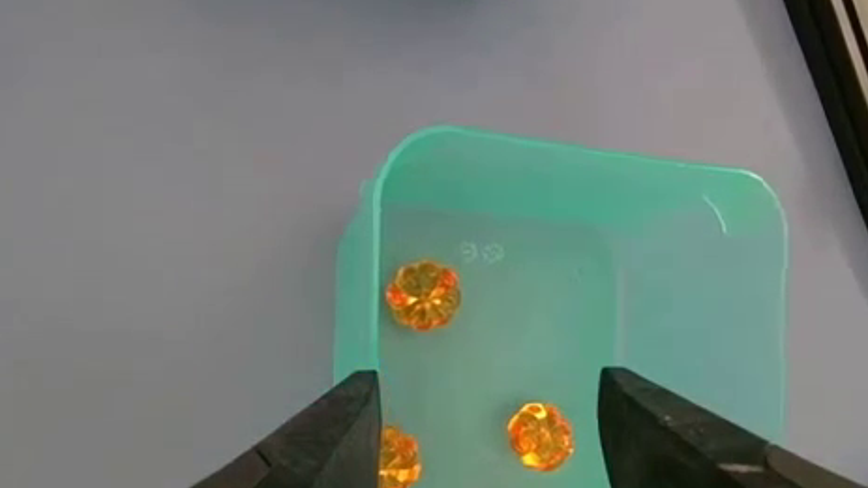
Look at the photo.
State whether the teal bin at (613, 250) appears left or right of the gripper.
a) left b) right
b
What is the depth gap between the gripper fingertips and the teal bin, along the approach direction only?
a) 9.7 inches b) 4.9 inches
b
